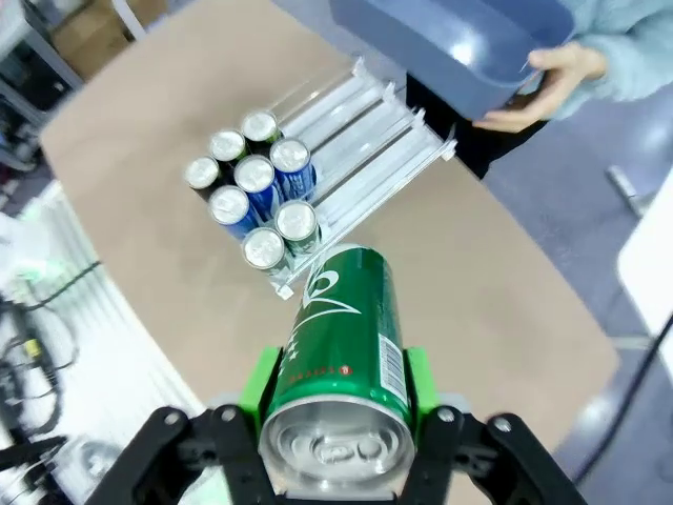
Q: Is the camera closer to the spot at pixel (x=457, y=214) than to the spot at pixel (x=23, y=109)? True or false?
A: True
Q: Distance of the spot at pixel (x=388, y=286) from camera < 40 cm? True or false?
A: True
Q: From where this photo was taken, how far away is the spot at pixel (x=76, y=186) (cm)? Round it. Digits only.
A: 63
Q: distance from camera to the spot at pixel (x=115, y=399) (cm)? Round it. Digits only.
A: 69
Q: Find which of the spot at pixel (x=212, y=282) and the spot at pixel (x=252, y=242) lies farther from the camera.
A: spot at pixel (x=212, y=282)
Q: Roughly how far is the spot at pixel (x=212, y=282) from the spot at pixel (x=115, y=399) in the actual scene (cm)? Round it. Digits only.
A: 39
